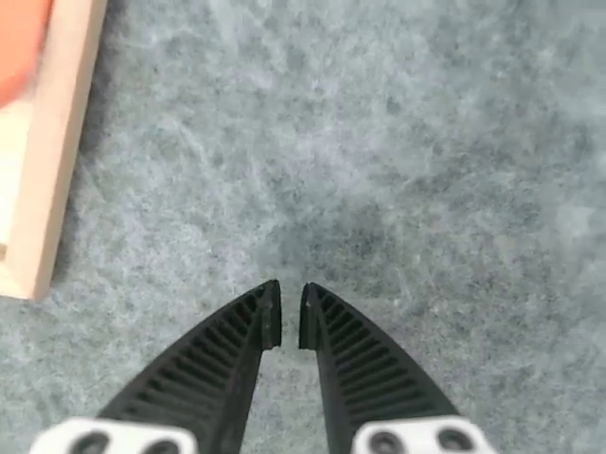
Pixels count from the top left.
<question>How far off is the surface at (404, 85) from the surface at (23, 127) (inches)?</question>
<answer>4.5 in</answer>
<question>How far off is the surface at (370, 427) from the surface at (120, 422) (inches)?</question>
<answer>1.7 in</answer>
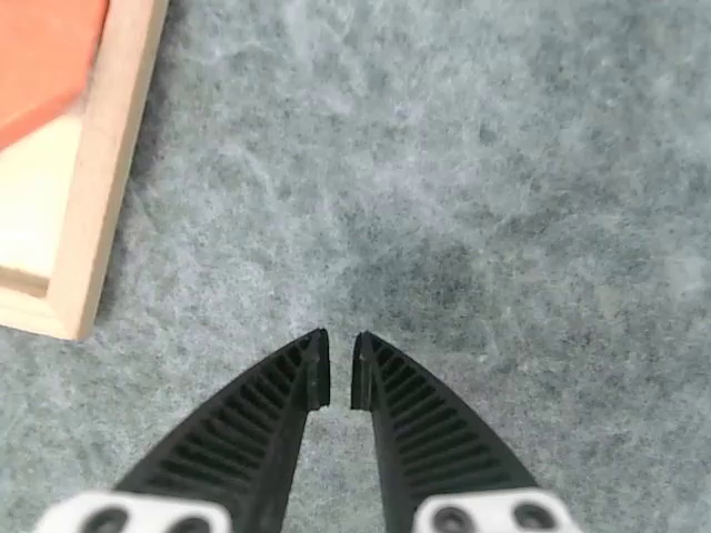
<question>How far off is the surface at (673, 160) from the surface at (593, 366) (inches)?</question>
<answer>2.5 in</answer>
<question>How far off is the surface at (547, 328) from the surface at (549, 515) (inches)?</question>
<answer>3.3 in</answer>
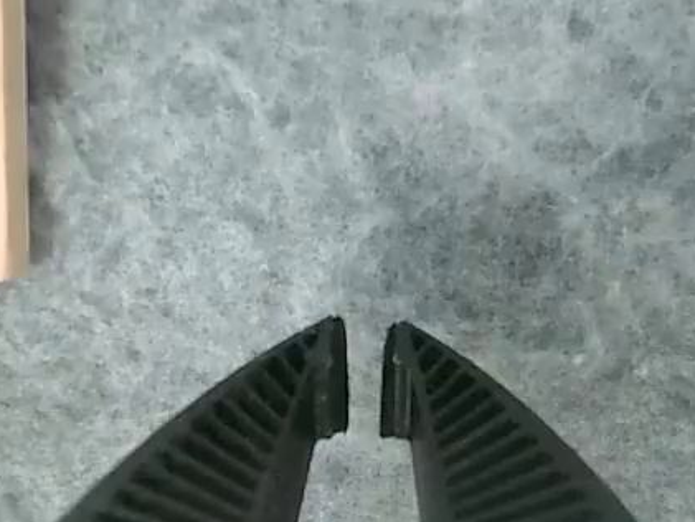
<question>How far off is the surface at (65, 106) from the surface at (241, 55) (inches)?</question>
<answer>1.3 in</answer>
<question>How far off is the surface at (459, 478) from the surface at (647, 61) (inches)?</question>
<answer>3.5 in</answer>
